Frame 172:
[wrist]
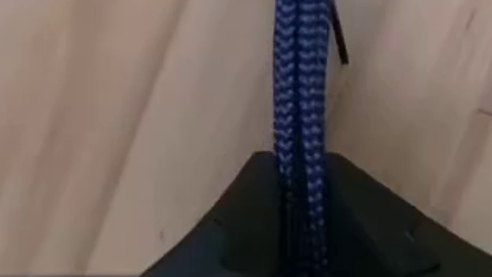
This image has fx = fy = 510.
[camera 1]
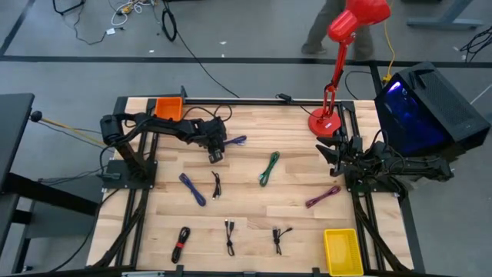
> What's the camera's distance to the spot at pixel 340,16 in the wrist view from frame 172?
The z-distance from the camera to the spot at pixel 340,16 in the wrist view from frame 172 is 9.6 centimetres.
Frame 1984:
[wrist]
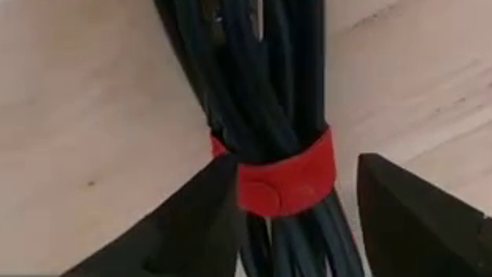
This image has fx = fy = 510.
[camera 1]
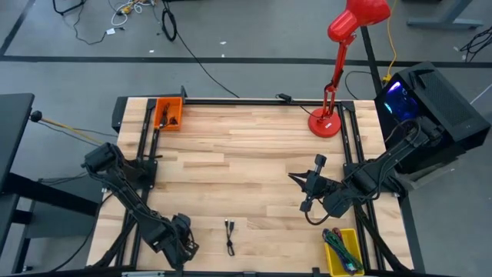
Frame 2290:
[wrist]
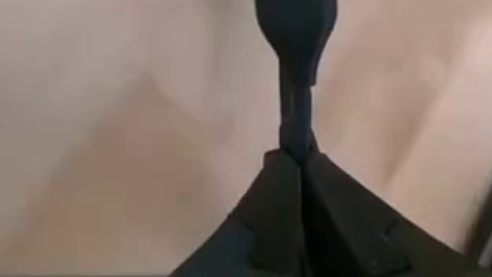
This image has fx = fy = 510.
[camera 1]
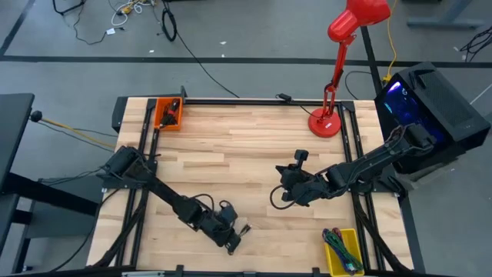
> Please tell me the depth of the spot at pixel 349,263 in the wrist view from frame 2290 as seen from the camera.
The estimated depth of the spot at pixel 349,263 in the wrist view from frame 2290 from the camera is 7.1 centimetres.
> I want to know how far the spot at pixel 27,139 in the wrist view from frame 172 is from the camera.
The range from the camera to the spot at pixel 27,139 in the wrist view from frame 172 is 10.4 centimetres.
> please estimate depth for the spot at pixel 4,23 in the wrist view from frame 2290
The camera sees the spot at pixel 4,23 in the wrist view from frame 2290 at a depth of 10.0 centimetres.
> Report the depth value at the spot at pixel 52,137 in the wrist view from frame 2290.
By my estimate, the spot at pixel 52,137 in the wrist view from frame 2290 is 10.8 centimetres from the camera.
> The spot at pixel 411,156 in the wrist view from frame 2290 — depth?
The spot at pixel 411,156 in the wrist view from frame 2290 appears at a camera distance of 18.4 centimetres.
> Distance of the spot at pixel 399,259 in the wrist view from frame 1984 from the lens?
Measured from the camera, the spot at pixel 399,259 in the wrist view from frame 1984 is 8.5 centimetres away.
